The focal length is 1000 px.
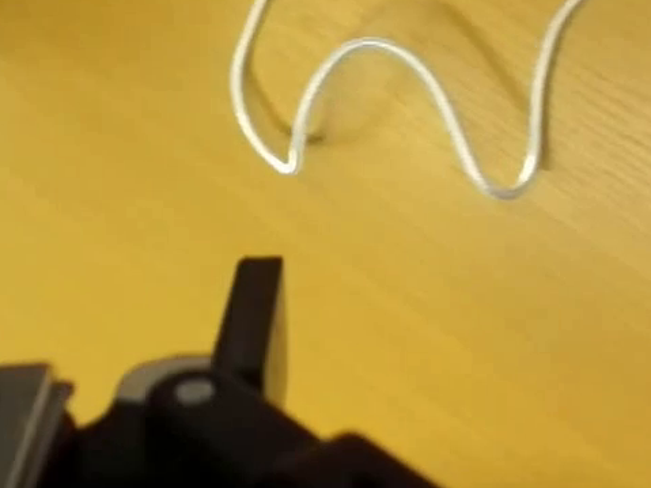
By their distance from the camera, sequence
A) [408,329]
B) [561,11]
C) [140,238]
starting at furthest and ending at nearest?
[140,238]
[408,329]
[561,11]

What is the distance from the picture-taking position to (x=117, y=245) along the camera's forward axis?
696 mm

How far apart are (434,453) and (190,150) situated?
238 millimetres

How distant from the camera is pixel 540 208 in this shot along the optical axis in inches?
19.79

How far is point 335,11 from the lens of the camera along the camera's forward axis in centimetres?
52.7

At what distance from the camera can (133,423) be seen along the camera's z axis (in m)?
0.121

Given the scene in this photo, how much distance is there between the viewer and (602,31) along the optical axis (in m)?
0.449

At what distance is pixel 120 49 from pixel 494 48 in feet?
0.840

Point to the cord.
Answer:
(371, 44)

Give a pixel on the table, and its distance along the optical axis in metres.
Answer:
(99, 216), 0.696 metres

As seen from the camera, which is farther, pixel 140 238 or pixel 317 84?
pixel 140 238

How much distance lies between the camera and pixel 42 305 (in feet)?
2.517

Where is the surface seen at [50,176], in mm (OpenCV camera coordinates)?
(-191, -48, 707)

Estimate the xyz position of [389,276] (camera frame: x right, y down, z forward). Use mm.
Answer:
(37, 18, 574)

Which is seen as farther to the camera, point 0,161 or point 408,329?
point 0,161

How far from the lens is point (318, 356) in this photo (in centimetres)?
62.9

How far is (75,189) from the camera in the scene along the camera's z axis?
0.698 meters

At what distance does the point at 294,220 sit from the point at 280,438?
49.2 centimetres

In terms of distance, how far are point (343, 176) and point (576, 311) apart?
0.151 metres
